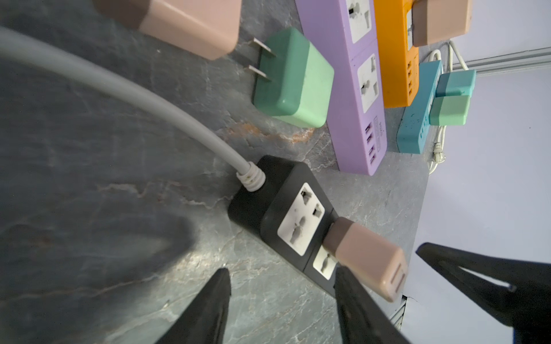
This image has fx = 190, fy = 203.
the purple power strip at (x=354, y=86) or the pink plug at (x=366, y=256) farther away = the purple power strip
line length the green plug at (x=294, y=77) to the pink plug at (x=366, y=256) = 11 centimetres
point (x=74, y=113) or the green plug at (x=294, y=77) farther away = the green plug at (x=294, y=77)
sensor-to-point (x=355, y=203) distance = 25 centimetres
Euclidean distance the purple power strip at (x=354, y=86) to point (x=221, y=244) = 14 centimetres
distance camera to point (x=459, y=115) = 30 centimetres
